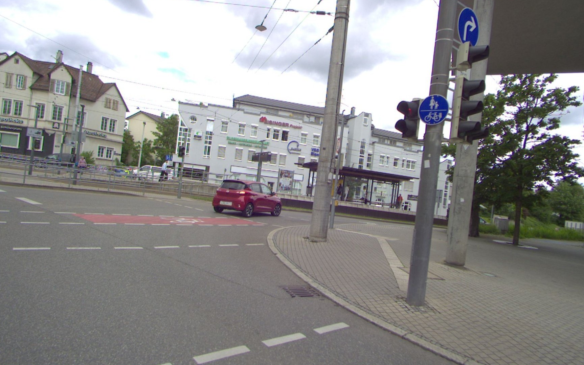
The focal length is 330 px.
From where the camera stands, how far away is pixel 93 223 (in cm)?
822

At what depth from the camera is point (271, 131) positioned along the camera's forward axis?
1798 inches

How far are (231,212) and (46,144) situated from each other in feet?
127

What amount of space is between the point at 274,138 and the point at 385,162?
17.8m

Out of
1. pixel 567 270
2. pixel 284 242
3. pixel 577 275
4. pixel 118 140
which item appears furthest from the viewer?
pixel 118 140

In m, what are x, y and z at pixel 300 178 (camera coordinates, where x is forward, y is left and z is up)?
(46.37, -1.25, 0.48)

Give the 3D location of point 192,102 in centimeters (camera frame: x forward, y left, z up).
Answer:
(4505, 1336, 1030)

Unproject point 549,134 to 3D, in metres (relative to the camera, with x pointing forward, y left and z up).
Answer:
(15.76, -12.32, 2.19)

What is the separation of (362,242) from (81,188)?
14.4m

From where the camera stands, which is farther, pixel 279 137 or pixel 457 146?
pixel 279 137

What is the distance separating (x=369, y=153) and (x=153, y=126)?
37.6m

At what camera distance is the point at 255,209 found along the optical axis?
46.3 ft

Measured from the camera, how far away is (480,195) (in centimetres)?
1761

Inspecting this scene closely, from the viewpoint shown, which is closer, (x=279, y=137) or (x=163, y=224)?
(x=163, y=224)

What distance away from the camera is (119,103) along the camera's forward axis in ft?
160

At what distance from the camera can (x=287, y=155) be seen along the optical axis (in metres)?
46.1

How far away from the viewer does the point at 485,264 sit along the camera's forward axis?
877 cm

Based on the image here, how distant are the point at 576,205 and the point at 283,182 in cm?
8375

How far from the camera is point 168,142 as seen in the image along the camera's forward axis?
189 ft

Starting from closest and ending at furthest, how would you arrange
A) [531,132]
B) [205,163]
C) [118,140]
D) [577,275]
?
[577,275], [531,132], [205,163], [118,140]

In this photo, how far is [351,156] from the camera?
1934 inches

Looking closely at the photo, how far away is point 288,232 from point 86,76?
48812 mm

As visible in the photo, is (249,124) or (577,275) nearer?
(577,275)
